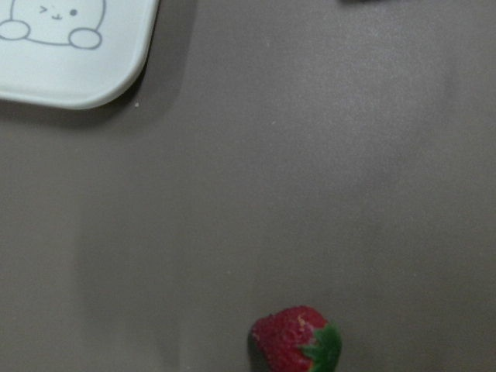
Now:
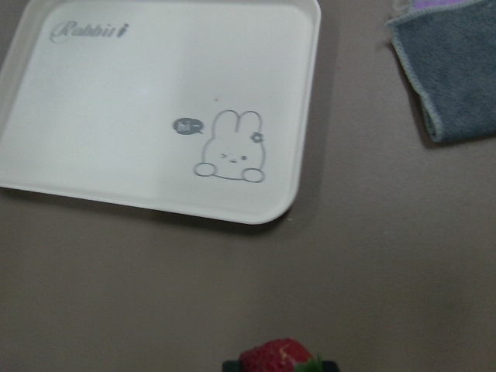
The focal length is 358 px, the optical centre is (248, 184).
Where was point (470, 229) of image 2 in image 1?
[393, 118]
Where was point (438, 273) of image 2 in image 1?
[342, 180]
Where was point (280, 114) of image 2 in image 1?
out of view
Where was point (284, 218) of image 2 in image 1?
[128, 103]
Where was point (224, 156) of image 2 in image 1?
[44, 9]
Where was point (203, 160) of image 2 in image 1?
[11, 15]
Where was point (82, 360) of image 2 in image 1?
out of view
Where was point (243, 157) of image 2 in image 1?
[73, 12]
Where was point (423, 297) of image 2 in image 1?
[318, 215]
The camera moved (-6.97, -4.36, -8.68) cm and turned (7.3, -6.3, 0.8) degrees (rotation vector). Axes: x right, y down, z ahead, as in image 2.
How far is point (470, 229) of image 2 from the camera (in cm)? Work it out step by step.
In image 1: (393, 118)
Lens distortion: small
With the camera's turn undone = (393, 118) rotated by (-7.3, 6.3, -0.8) degrees = (438, 160)
Parallax in y = 160 - 229 = -69 px
Pixels from centre = 160 - 184 = -24 px
Depth = (focal length * move down - pixels from centre * move ahead) / parallax = (358 * (-4.36) - (-24) * (-8.68)) / (-69) = (-1560.88 - 208.32) / (-69) = -1769.2 / (-69) = 25.6 cm
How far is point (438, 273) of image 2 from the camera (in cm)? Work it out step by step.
In image 1: (342, 180)
Lens distortion: small
With the camera's turn undone = (342, 180) rotated by (-7.3, 6.3, -0.8) degrees = (387, 225)
Parallax in x = 387 - 438 = -51 px
Pixels from centre = 387 - 248 = 139 px
Depth = (focal length * move right - pixels from centre * move ahead) / parallax = (358 * (-6.97) - 139 * (-8.68)) / (-51) = (-2495.26 - (-1206.52)) / (-51) = -1288.74 / (-51) = 25.3 cm
